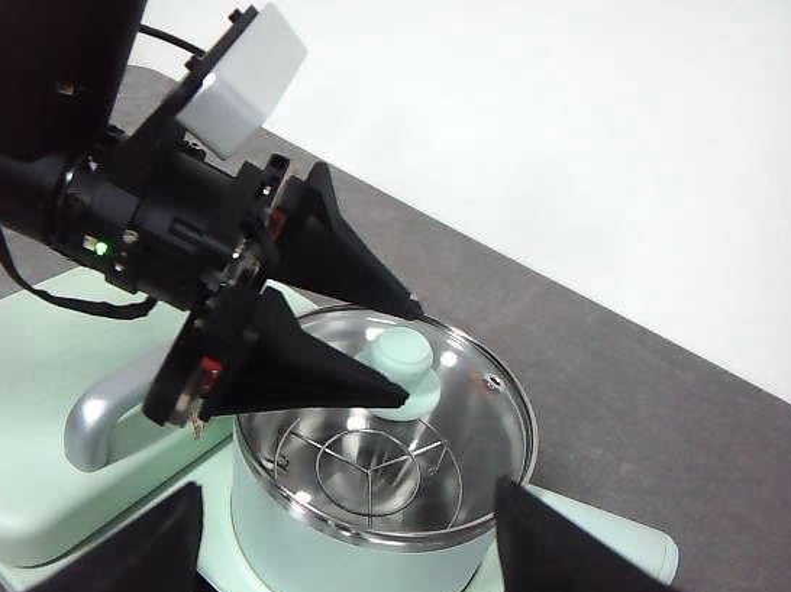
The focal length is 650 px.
jaw tips to the pot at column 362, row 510 forward along the tool axis: 201mm
the lid at column 362, row 476 L-R distance from jaws: right 9mm
vertical aim offset for the pot, gripper frame: down 145mm
forward reach from the gripper tips to the lid at column 362, row 476: 224mm
